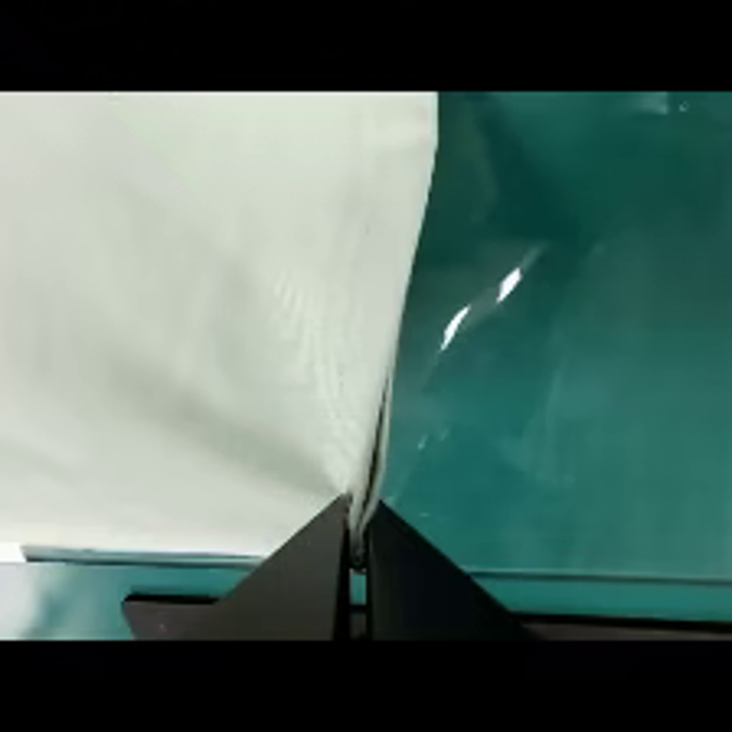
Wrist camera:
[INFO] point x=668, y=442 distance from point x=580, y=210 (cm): 8.4
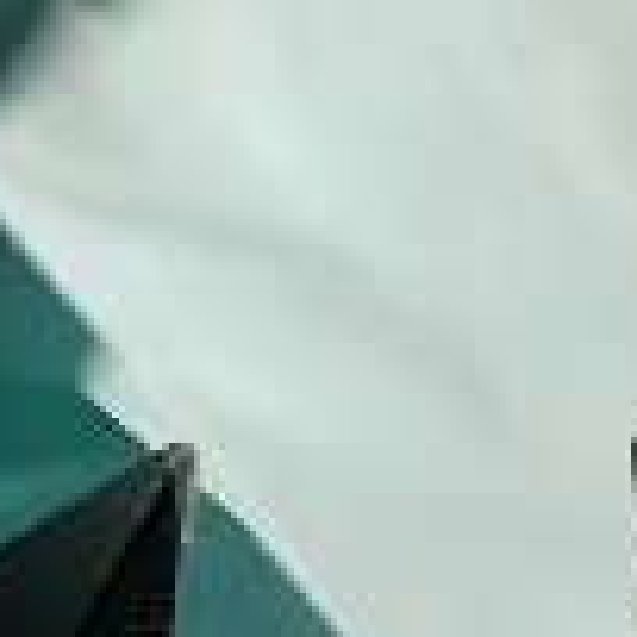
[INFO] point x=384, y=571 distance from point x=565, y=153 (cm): 10.9
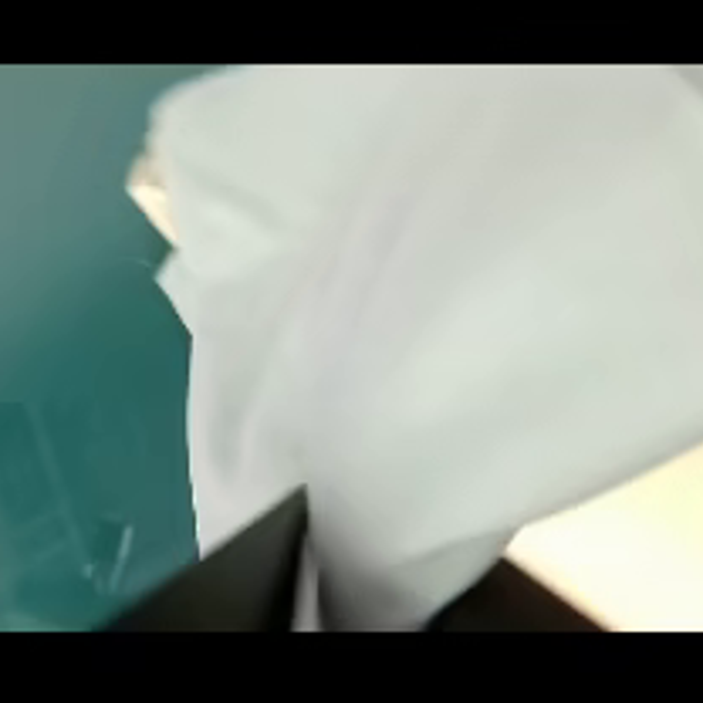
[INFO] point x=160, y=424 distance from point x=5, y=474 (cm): 13.3
